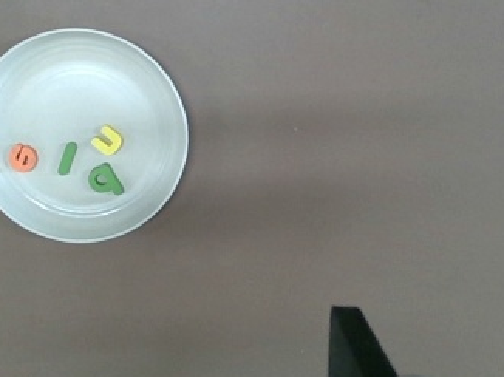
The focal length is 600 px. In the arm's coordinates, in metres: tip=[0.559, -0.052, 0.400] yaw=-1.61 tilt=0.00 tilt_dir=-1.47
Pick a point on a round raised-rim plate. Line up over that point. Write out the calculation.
Round raised-rim plate: pixel (76, 95)
Spot straight below the gripper: (180, 118)
Gap right in the picture ≈ -0.097 m
Gap up in the picture ≈ 0.021 m
Picture right, in the arm's axes = (cos(yaw), sin(yaw)) = (cos(-1.61), sin(-1.61)) = (-0.039, -0.999)
Picture up, in the arm's axes = (-sin(yaw), cos(yaw)) = (0.999, -0.039)
Move = gap right × picture right + gap up × picture up = -0.097 × (-0.039, -0.999) + 0.021 × (0.999, -0.039) = (0.025, 0.096) m
Goal = tip + move = (0.559, -0.052) + (0.025, 0.096) = (0.584, 0.044) m
Length of the move = √(0.025² + 0.096²) = 0.099 m
Lined up before the move (within 0.02 m)? 0.099 ≥ 0.02, so no
